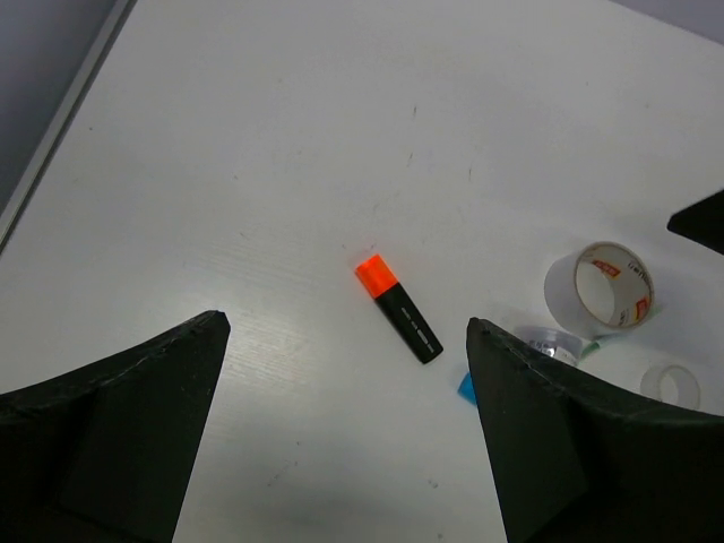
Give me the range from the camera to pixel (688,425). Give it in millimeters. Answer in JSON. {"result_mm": 49}
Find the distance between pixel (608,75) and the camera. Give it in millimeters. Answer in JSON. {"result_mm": 525}
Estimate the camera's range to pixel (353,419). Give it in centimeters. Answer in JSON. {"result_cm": 36.9}
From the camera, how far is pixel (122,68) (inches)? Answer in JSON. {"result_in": 16.1}
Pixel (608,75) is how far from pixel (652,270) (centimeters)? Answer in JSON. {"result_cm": 24.2}
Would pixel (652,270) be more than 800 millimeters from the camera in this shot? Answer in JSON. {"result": false}
